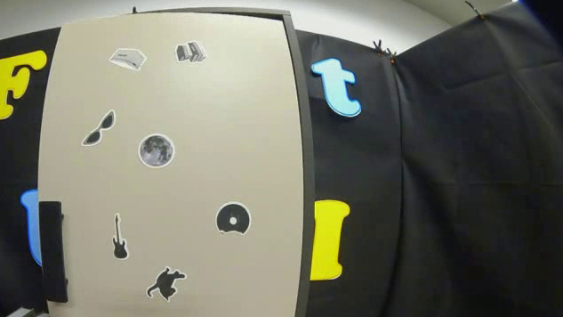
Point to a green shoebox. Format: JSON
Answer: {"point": null}
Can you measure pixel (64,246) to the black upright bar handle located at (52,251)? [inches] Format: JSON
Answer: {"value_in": 0.7}
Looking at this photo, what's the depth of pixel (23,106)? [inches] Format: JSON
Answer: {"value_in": 26.8}
